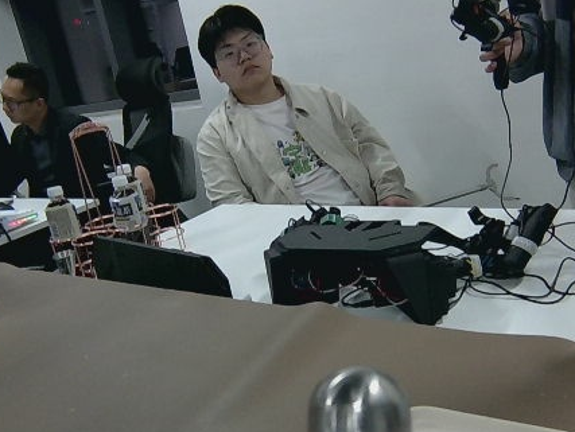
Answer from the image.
Can you see whether the spot at pixel <213, 47> or the spot at pixel <121, 283> is farther from the camera?
The spot at pixel <213, 47>.
How far is the spot at pixel <61, 372> from the spot at pixel <121, 283>? A rough figure will do.
About 0.3m.
Work out how far the spot at pixel <61, 372> is from the camera's viewpoint. A rough figure will do.
About 0.8m.
0.8m: is the spot at pixel <225, 20> farther than that from the camera? Write 1 for yes and 0 for no.
1
Give me the depth of the spot at pixel <519, 45>. A rough figure will do.
About 1.3m.
Are the camera and the spot at pixel <299, 417> more than 0.9m apart? Write 1 for yes and 0 for no.
0
Camera distance of the spot at pixel <226, 154>? A rough figure will do.
About 1.9m.
